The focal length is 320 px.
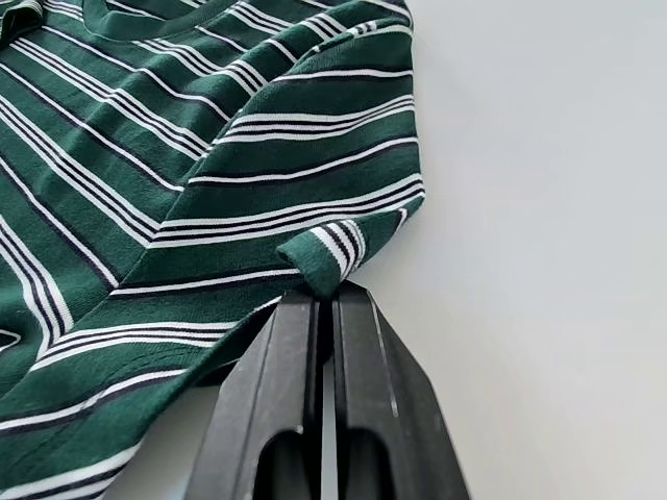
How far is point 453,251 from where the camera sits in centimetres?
11.2

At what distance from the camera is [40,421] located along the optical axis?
8.3 cm

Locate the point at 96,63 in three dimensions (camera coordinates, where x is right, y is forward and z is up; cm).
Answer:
(-12.4, 16.5, 10.8)

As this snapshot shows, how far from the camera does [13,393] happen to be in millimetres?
86

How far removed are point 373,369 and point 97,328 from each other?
87mm

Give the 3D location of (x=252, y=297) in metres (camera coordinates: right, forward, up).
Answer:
(-0.025, 0.099, -0.009)

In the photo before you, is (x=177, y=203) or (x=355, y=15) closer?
(x=177, y=203)

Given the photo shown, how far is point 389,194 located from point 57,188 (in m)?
0.13

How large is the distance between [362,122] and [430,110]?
1.32 inches

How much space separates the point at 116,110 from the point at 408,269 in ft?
0.47

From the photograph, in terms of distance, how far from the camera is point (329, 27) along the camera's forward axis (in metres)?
0.14

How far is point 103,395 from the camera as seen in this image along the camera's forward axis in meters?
0.09

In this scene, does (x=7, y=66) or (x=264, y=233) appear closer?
(x=264, y=233)

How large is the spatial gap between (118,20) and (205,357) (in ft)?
0.68

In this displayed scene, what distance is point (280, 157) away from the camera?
114 millimetres

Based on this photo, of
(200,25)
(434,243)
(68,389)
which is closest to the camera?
(68,389)

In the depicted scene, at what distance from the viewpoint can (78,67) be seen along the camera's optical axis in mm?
167

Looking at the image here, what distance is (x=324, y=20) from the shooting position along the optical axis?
5.56 inches

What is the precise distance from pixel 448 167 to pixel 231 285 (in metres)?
0.09

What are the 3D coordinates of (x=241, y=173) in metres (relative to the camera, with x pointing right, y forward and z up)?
(-0.032, 0.111, 0.033)

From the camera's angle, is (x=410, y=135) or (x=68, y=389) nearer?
(x=68, y=389)

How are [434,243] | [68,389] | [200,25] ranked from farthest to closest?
[200,25], [434,243], [68,389]

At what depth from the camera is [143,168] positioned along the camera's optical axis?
126 mm
